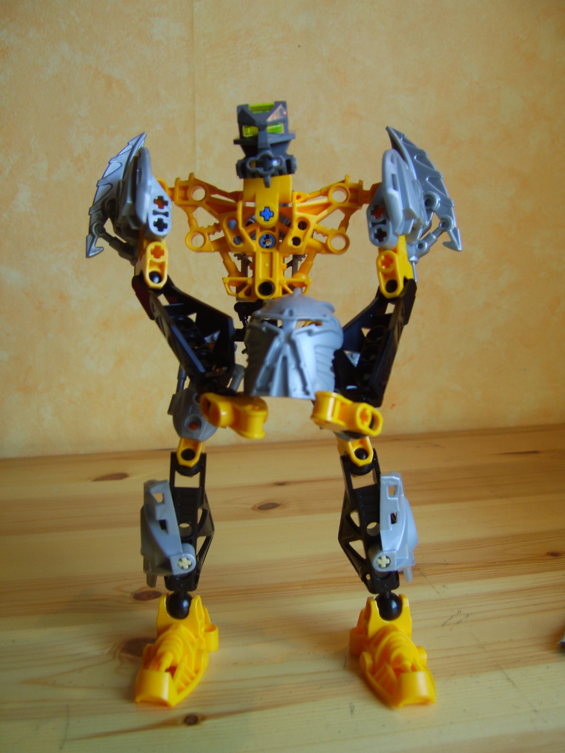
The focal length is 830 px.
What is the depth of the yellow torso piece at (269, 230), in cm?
29.2
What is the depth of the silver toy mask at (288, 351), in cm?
26.4
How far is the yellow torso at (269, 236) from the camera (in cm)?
29.2
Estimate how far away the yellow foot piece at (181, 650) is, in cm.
29.1
